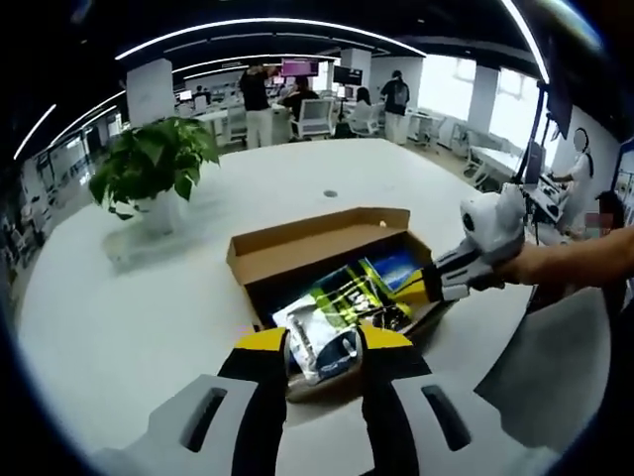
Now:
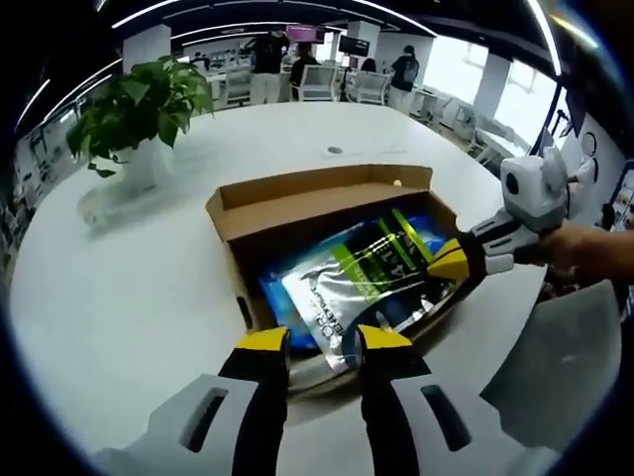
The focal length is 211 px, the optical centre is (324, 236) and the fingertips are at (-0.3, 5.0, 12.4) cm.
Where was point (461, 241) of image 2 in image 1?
[423, 272]
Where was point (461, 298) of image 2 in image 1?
[433, 319]
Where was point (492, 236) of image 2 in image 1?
[452, 267]
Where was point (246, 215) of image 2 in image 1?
[256, 261]
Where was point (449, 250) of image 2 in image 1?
[411, 281]
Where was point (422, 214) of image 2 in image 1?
[402, 251]
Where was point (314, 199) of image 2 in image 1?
[312, 244]
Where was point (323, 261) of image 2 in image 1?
[317, 296]
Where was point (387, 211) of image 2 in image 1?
[374, 251]
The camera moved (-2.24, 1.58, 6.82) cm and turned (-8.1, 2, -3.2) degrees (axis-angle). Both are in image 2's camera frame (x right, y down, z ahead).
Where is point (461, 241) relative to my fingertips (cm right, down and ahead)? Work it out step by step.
In image 1: (423, 272)
Lens distortion: too large to triangulate
Depth ≈ 20.0 cm
Right of the camera ≈ 15.3 cm
Down from the camera ≈ 0.6 cm
Offset = (right, down, depth) − fingertips = (15.3, 0.6, 20.0) − (-0.3, 5.0, 12.4) = (15.6, -4.4, 7.6) cm
Between the fingers? no
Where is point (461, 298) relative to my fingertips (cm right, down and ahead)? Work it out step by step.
In image 1: (433, 319)
Lens distortion: too large to triangulate
Depth ≈ 19.3 cm
Right of the camera ≈ 15.4 cm
Down from the camera ≈ 7.1 cm
Offset = (right, down, depth) − fingertips = (15.4, 7.1, 19.3) − (-0.3, 5.0, 12.4) = (15.7, 2.1, 6.9) cm
Between the fingers? no
